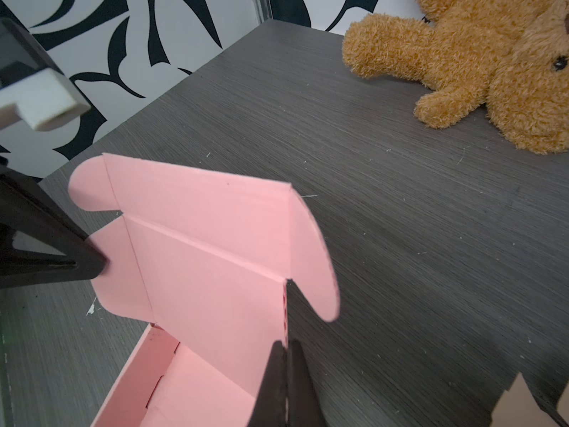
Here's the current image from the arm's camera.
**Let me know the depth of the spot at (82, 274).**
177 millimetres

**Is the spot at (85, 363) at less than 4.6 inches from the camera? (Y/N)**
N

